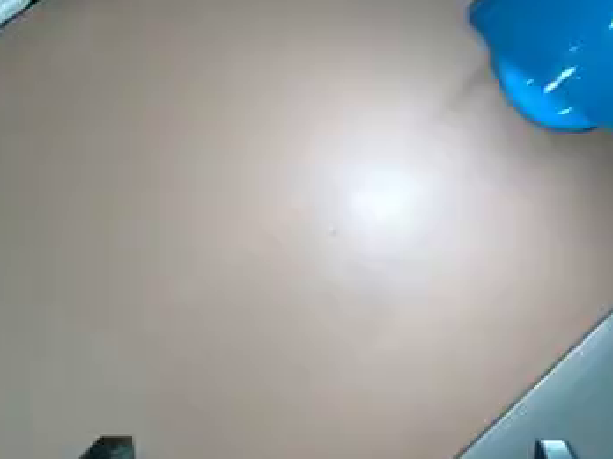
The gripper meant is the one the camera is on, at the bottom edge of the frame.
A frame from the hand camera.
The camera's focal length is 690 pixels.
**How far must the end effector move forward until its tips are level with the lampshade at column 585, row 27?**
135 millimeters

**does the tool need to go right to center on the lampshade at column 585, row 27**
yes

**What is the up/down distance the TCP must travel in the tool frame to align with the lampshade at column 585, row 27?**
up: 116 millimeters

